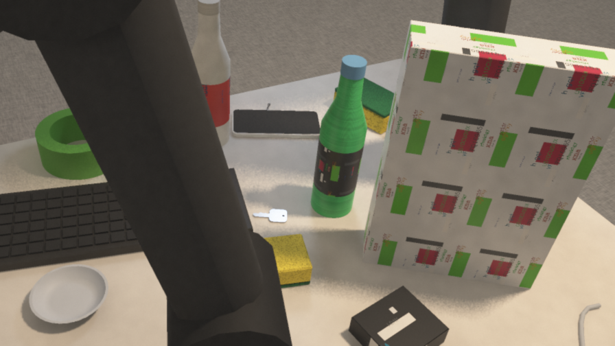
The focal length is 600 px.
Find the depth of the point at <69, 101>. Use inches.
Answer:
12 inches
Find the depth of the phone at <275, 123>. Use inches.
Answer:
39 inches
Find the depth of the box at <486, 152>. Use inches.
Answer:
25 inches
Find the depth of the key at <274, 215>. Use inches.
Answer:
32 inches
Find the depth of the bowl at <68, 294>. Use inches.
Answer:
27 inches
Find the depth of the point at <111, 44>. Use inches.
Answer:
11 inches
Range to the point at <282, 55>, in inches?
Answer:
95 inches
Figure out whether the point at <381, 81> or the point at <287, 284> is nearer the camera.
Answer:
the point at <287, 284>
